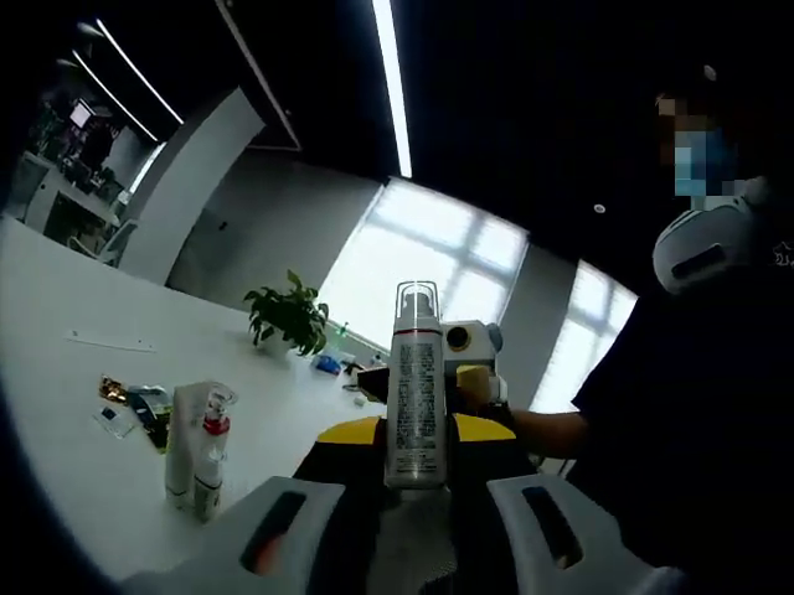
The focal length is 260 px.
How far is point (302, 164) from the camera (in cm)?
304.1
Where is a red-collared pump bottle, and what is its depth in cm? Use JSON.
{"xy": [417, 405], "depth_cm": 10.8}
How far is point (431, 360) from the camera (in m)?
0.121
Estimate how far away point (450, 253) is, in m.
2.651
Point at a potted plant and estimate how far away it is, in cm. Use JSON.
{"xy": [293, 315], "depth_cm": 98.7}
